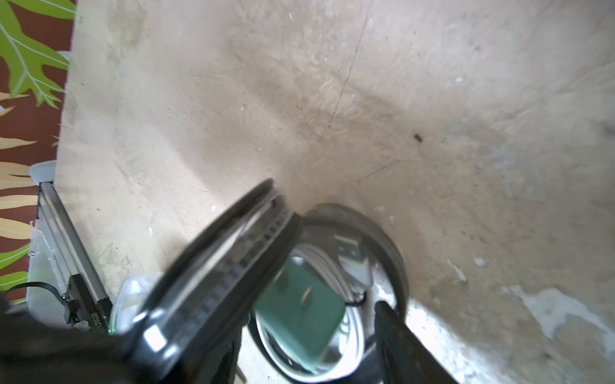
> Which way, and how far, should the hand shift sideways to be centered on the aluminium rail seen at 71,239?
Left by 0.374m
> How far ahead of your fingertips is the aluminium rail seen at 71,239, counting only the way the gripper faces?
0.208m
